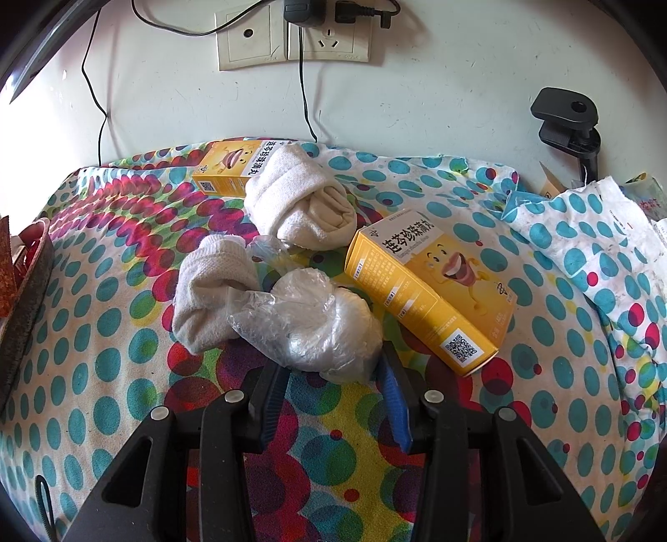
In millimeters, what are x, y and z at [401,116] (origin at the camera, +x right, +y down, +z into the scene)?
(76, -186, 235)

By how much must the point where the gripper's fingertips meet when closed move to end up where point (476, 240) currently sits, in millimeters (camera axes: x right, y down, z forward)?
(118, -72, 58)

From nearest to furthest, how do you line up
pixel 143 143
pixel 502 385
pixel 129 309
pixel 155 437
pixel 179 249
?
1. pixel 155 437
2. pixel 502 385
3. pixel 129 309
4. pixel 179 249
5. pixel 143 143

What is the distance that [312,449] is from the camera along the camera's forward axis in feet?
0.32

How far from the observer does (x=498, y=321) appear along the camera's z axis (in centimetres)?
10.0

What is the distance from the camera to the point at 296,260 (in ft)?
0.55

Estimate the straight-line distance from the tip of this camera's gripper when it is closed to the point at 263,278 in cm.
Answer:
6.7

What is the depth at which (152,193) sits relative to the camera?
23.5 cm

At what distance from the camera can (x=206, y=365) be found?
0.12 meters

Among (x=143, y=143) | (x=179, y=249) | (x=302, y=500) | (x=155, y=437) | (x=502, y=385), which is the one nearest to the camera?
(x=155, y=437)

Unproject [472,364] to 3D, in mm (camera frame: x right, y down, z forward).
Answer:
(65, 38, 102)

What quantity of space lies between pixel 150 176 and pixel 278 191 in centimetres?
22.0

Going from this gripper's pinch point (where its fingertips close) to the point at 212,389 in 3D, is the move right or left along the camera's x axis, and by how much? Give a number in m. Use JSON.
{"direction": "left", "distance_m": 0.063}

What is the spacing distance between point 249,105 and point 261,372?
296 mm

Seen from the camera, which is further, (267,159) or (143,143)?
(143,143)

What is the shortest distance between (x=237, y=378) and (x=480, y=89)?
1.119 ft

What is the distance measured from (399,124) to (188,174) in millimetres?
243

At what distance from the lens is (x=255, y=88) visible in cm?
22.3

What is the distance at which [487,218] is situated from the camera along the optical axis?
20.7 cm

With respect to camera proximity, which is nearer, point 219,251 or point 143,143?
point 219,251

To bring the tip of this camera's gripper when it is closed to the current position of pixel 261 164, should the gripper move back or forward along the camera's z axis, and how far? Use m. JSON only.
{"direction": "forward", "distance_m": 0.062}

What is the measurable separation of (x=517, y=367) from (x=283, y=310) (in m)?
0.14

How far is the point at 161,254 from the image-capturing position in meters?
0.17

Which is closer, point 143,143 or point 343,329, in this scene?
point 343,329

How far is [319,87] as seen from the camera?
0.22 metres

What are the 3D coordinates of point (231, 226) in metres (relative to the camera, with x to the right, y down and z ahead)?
(-0.082, -0.046, 0.192)

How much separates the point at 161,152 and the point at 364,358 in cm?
38.2
